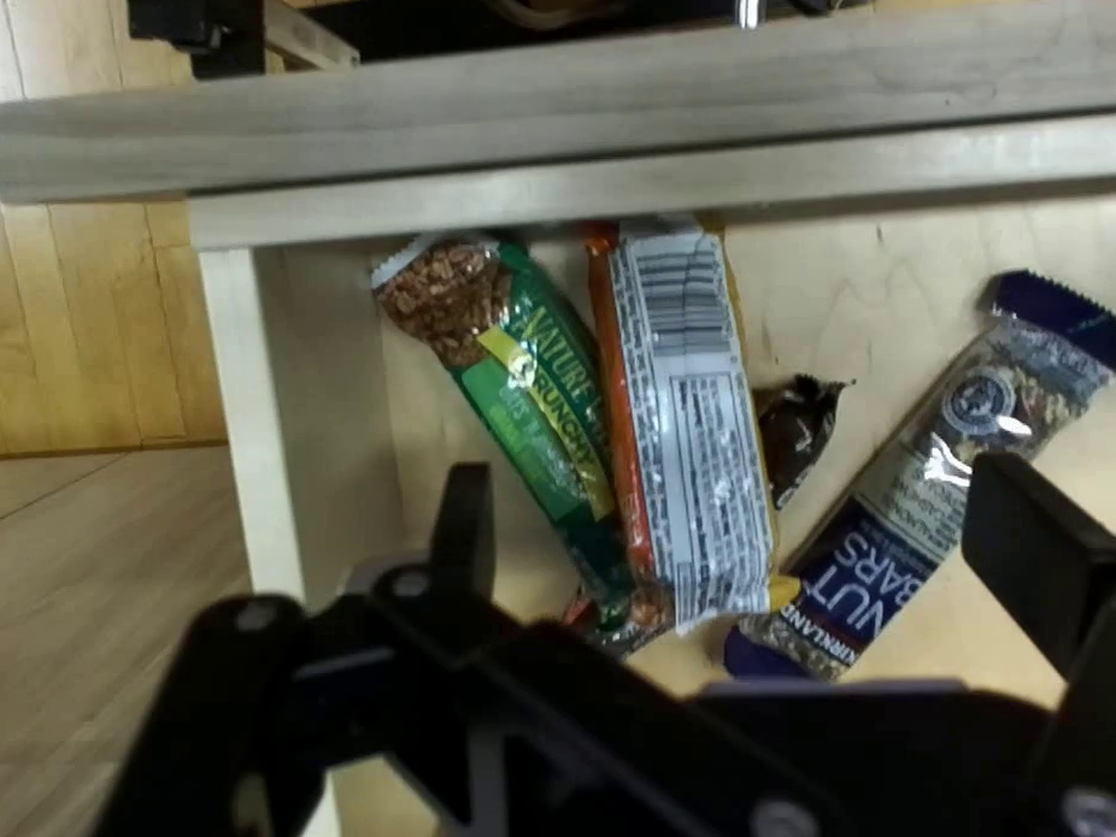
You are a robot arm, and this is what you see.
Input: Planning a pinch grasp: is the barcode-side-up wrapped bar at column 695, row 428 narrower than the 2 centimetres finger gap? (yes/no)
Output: No.
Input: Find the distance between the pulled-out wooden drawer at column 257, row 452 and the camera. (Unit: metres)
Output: Approximately 0.214 metres.
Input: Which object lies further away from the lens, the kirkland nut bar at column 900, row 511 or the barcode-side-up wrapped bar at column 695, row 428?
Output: The kirkland nut bar.
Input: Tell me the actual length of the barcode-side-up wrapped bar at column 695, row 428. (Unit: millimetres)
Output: Approximately 107 millimetres.
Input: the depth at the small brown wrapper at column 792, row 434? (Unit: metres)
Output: Approximately 0.273 metres.
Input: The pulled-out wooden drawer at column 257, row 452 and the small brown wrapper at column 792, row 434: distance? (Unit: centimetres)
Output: Approximately 15.7 centimetres.
